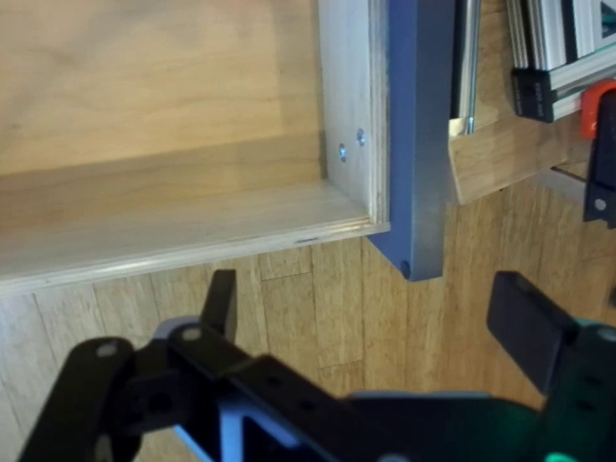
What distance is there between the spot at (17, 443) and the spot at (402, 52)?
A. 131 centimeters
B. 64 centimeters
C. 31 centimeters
A

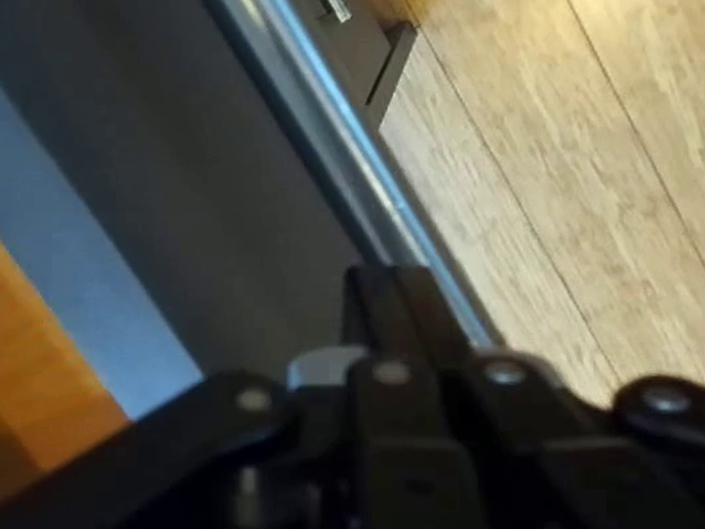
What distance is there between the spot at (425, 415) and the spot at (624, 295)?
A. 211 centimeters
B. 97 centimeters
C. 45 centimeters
B

